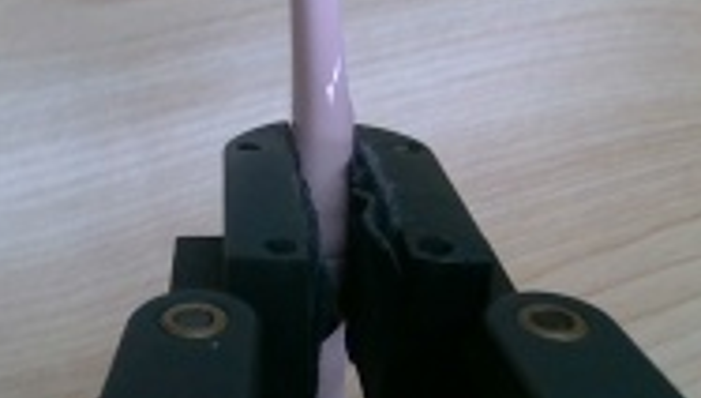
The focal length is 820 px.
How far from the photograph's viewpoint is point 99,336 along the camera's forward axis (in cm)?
17.0

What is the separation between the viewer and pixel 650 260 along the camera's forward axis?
8.60 inches

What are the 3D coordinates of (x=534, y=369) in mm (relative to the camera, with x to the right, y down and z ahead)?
(15, 14, 70)

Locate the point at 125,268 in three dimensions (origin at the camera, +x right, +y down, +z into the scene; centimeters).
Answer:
(-5.0, 1.5, 17.4)

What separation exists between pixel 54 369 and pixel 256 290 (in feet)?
0.35

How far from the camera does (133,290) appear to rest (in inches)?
6.85

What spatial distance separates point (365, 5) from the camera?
0.20 metres

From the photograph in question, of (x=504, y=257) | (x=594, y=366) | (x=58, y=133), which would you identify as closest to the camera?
(x=594, y=366)

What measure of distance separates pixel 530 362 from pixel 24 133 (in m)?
0.14

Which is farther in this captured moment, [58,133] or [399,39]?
[399,39]

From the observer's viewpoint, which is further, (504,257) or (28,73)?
(504,257)

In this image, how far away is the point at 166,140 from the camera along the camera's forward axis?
182 mm

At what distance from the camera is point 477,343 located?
3.10 inches

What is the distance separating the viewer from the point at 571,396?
67 mm

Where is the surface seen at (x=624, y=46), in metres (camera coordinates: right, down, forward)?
(0.072, -0.041, 0.228)

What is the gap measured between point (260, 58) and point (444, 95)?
0.155 ft

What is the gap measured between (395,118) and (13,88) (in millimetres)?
90

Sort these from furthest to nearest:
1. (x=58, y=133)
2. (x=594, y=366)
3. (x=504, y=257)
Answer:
(x=504, y=257) → (x=58, y=133) → (x=594, y=366)

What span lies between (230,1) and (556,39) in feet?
0.28

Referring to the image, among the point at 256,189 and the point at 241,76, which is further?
the point at 241,76

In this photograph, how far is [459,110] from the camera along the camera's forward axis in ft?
0.68

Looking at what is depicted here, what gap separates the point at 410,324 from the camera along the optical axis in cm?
8.1

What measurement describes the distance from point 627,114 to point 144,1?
0.13 meters
